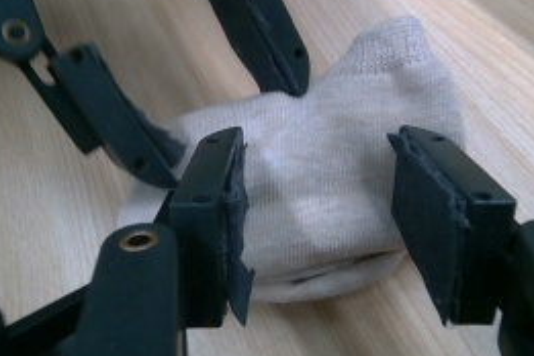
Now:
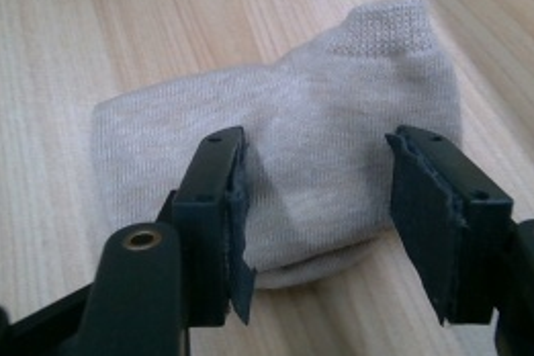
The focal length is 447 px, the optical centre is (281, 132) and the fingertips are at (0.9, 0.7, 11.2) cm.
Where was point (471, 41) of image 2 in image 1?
[504, 11]
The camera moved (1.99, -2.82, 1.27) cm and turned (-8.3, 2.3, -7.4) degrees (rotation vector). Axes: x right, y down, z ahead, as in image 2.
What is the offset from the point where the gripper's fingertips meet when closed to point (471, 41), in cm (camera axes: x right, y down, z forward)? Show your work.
Same point in image 1: (504, 11)
Lens distortion: small
Without the rotation = (504, 11) rotated by (8.3, -2.3, 7.4) degrees = (510, -28)
Disparity in y = -28 - 41 = -69 px
Pixels from centre = -28 - 132 = -160 px
Depth = (focal length · move down - pixels from centre · move ahead) / disparity = (447 · (-2.82) - (-160) · 1.27) / (-69) = (-1260.54 - (-203.2)) / (-69) = -1057.34 / (-69) = 15.3 cm
Right of the camera = (x - centre x) · depth / focal length = (471 - 281) · 15.3 / 447 = 6.5 cm
Down from the camera = (y - centre y) · depth / focal length = (41 - 132) · 15.3 / 447 = -3.1 cm
Offset = (right, down, depth) - fingertips = (6.5, -3.1, 15.3) - (0.9, 0.7, 11.2) = (5.6, -3.8, 4.1) cm
Between the fingers? no
